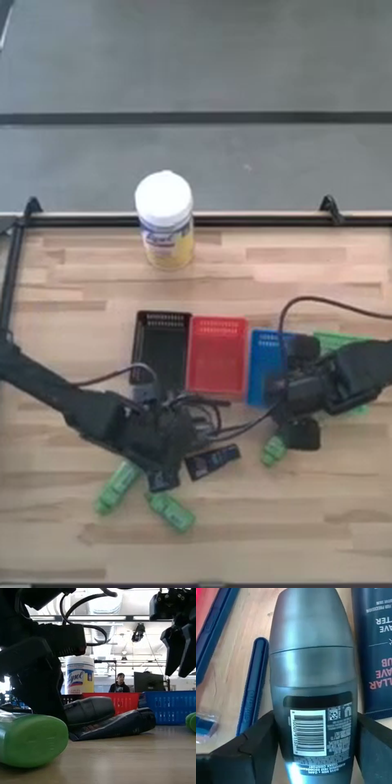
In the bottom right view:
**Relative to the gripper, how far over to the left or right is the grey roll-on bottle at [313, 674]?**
0.3 centimeters to the left.

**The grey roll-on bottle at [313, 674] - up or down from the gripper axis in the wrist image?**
Up.

